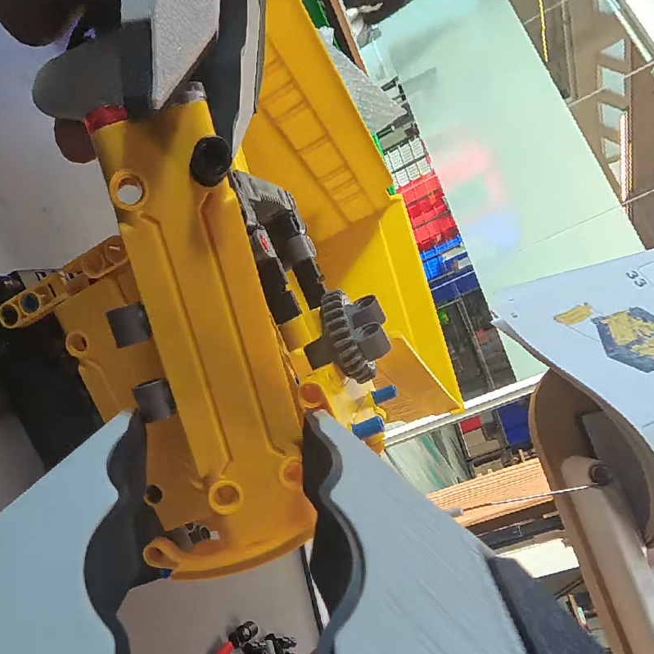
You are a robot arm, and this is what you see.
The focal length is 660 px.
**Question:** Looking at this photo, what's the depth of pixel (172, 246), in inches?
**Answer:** The camera is 5.5 inches from pixel (172, 246).

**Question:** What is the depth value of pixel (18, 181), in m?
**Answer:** The camera is 0.264 meters from pixel (18, 181).

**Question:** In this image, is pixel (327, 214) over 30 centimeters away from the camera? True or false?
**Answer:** True

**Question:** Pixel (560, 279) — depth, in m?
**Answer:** Approximately 0.421 meters.

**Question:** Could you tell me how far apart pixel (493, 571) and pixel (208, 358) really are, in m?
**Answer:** My estimate is 0.075 meters.

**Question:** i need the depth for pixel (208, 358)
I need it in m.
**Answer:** 0.140 meters from the camera.

